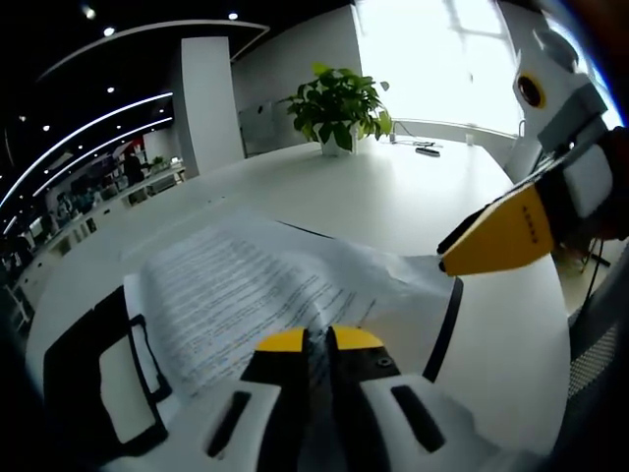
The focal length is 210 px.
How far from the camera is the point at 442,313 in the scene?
0.388ft

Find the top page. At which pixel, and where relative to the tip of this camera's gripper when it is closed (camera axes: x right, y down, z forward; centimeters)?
(227, 285), offset (-8.1, -1.6, 4.9)

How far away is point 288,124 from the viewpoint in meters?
2.654

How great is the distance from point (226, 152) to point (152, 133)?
4599 millimetres

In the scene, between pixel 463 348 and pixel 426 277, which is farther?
pixel 426 277

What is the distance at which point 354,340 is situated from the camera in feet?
0.299

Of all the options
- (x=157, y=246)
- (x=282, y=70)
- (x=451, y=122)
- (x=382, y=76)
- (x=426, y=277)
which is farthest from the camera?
(x=282, y=70)

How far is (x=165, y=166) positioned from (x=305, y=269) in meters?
4.624

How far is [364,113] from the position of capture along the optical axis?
1.789 ft

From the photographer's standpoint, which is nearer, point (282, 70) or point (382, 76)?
point (382, 76)

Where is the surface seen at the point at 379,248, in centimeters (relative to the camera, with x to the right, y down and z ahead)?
(6.4, 1.2, 20.4)

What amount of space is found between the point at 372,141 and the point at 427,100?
3.981 feet

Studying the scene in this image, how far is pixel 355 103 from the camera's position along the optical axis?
517 millimetres

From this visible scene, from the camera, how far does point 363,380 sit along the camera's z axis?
0.061m

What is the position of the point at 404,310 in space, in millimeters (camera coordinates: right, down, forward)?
(55, 47, 118)

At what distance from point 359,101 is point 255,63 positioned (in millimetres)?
3361

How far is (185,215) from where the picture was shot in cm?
37.3

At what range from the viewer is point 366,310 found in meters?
0.125
